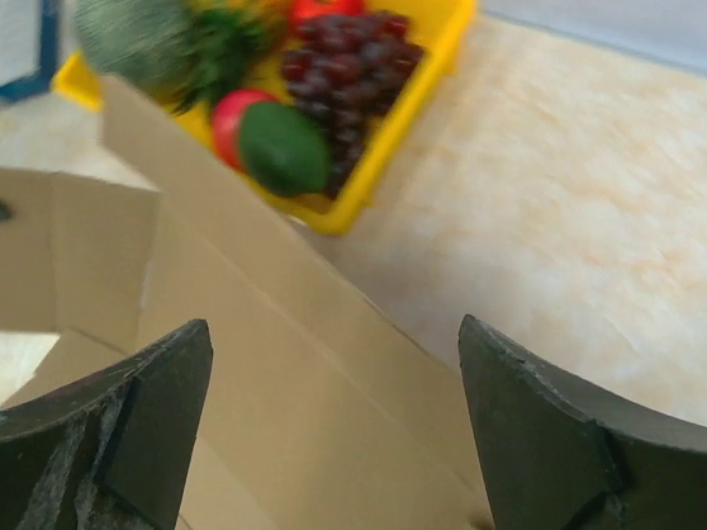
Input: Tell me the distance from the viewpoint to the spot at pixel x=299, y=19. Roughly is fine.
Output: Roughly 0.46 m
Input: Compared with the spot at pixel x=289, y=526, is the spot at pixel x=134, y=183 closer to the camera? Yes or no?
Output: No
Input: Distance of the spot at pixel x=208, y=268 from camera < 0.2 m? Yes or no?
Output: No
